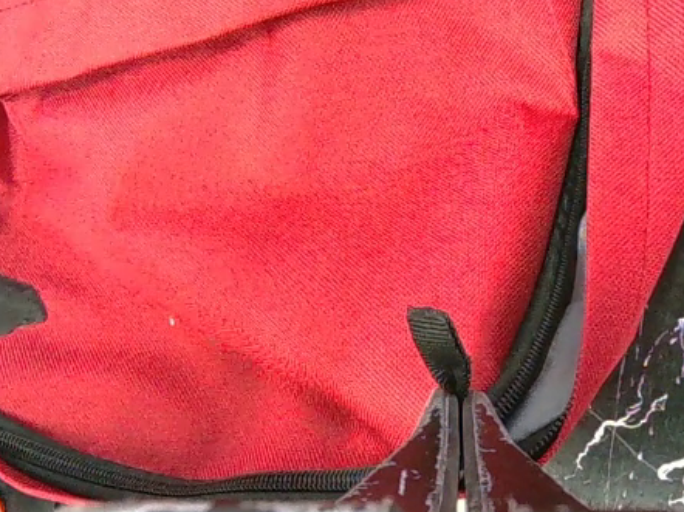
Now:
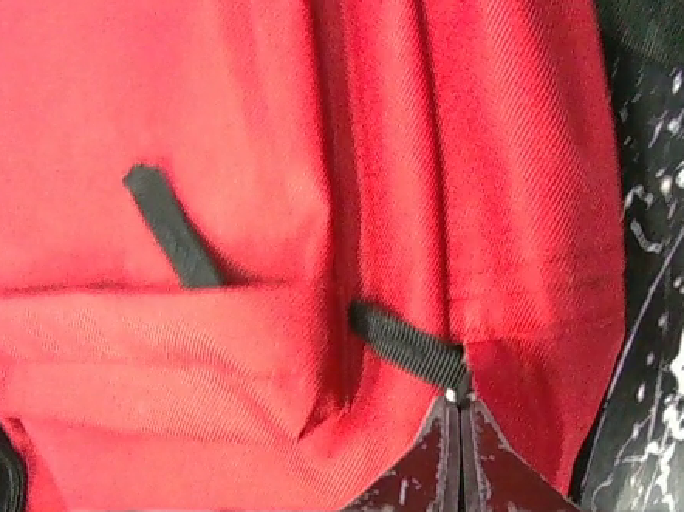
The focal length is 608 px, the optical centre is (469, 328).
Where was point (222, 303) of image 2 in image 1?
out of view
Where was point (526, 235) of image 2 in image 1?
out of view
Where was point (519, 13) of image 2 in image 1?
out of view
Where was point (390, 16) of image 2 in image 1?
out of view
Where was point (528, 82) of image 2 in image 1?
out of view
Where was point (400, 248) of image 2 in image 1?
out of view
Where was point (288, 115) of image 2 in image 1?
out of view
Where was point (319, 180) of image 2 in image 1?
out of view
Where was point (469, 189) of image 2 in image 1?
out of view
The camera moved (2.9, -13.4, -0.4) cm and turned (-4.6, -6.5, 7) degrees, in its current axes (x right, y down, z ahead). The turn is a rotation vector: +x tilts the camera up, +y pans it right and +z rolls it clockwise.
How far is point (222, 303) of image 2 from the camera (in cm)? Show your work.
Same point in image 1: out of view, so can't triangulate
Depth ≈ 19.0 cm
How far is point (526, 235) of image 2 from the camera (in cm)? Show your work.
Same point in image 1: out of view, so can't triangulate
Depth ≈ 17.2 cm
